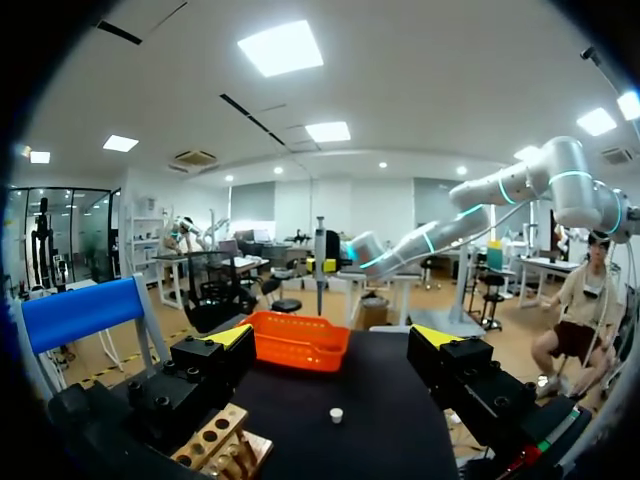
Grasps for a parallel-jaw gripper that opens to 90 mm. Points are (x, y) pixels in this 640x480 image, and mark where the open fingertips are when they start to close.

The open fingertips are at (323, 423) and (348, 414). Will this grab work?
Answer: Yes

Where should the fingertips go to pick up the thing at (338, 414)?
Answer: [[325, 418], [347, 418]]

